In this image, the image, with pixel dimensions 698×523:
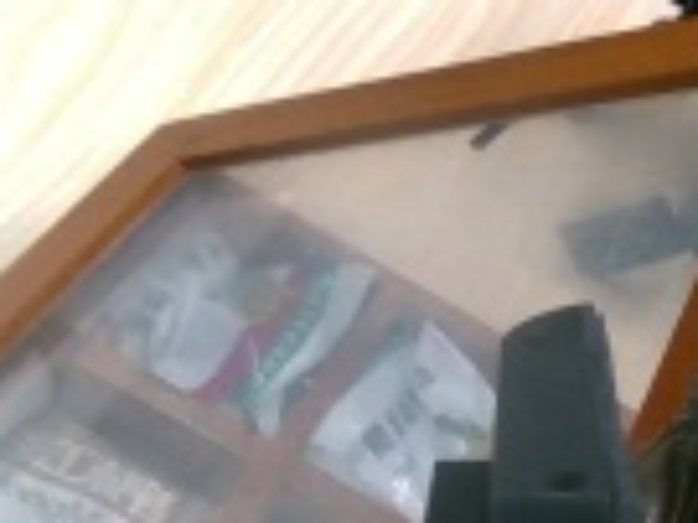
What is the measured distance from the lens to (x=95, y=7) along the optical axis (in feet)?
1.37

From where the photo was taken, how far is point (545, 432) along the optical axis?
0.283 feet

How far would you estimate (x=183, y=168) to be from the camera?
0.31 m

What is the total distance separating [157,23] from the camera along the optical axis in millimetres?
421

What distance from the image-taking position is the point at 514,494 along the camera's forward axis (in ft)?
0.26

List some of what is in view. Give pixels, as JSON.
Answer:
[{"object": "glass", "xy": [224, 333]}]

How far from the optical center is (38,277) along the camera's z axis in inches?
11.24

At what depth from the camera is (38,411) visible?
0.841 ft

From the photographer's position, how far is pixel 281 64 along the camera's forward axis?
1.389 feet

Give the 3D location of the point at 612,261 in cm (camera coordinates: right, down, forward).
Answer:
(4.7, 0.0, 19.4)

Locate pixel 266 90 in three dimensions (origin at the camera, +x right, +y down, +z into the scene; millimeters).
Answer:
(-27, -60, 413)
